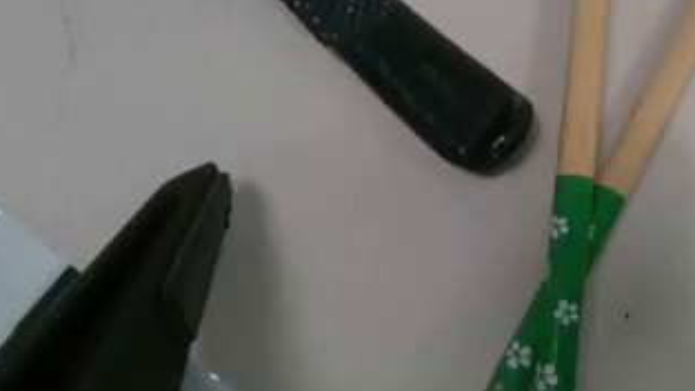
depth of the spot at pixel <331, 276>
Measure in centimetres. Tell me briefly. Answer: 14.8 centimeters or so.
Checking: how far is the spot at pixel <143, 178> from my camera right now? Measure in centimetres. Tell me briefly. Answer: The depth is 15.0 centimeters.
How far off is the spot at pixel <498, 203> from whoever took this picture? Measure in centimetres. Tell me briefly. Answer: 15.0 centimeters.
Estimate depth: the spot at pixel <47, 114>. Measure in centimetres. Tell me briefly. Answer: The depth is 15.4 centimeters.
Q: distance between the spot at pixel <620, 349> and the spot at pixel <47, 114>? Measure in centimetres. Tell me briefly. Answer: About 12.6 centimeters apart.
